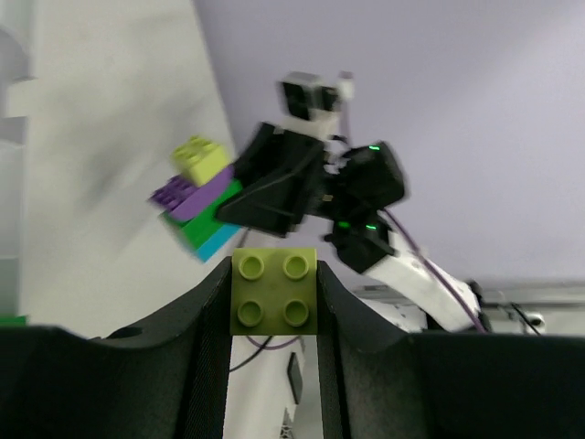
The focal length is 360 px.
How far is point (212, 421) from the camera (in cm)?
9.6
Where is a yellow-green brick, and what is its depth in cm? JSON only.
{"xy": [199, 159], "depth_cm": 26.6}
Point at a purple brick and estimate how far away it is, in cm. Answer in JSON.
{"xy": [204, 196], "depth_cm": 28.3}
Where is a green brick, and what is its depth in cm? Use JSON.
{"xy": [272, 279], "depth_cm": 12.7}
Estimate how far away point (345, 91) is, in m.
0.372
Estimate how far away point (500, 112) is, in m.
0.633
